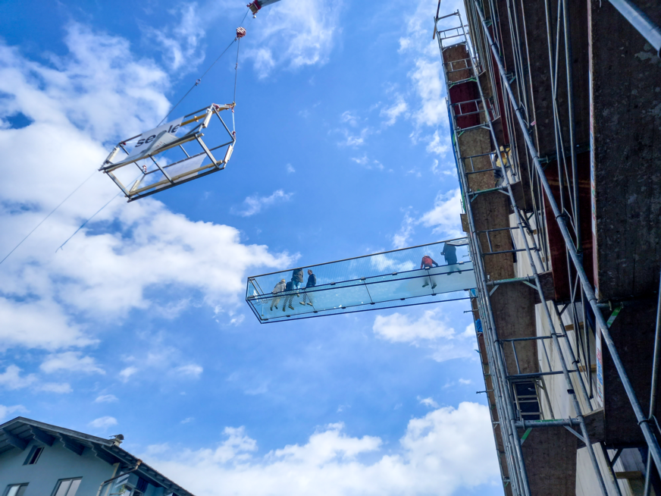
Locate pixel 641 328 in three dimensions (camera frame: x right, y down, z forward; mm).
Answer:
(3087, 801, 3748)

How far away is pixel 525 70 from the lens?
525 cm

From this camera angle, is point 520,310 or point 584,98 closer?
point 584,98

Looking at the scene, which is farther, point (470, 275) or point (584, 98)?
point (470, 275)

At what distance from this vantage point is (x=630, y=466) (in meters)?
4.97

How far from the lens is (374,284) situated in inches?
481

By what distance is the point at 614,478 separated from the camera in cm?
423

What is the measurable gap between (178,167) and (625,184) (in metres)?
11.9

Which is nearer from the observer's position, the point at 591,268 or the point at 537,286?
the point at 591,268

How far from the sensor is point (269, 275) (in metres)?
13.9

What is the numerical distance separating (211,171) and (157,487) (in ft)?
46.2

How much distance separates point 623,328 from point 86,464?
757 inches

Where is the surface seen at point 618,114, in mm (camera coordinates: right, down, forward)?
(2122, -981, 2787)

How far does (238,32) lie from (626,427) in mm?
20226

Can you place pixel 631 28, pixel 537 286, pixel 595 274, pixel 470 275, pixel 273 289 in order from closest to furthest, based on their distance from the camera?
pixel 631 28, pixel 595 274, pixel 537 286, pixel 470 275, pixel 273 289

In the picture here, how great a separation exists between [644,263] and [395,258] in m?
8.68

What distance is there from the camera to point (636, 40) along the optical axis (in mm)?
2590

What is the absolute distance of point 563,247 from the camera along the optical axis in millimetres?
5332

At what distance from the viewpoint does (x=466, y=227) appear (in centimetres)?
1148

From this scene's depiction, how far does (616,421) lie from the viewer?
15.1 ft

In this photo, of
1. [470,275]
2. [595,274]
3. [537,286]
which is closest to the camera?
[595,274]

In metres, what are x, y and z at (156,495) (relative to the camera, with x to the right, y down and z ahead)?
(-7.41, 10.54, 16.09)

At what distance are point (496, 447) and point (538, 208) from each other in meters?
12.4
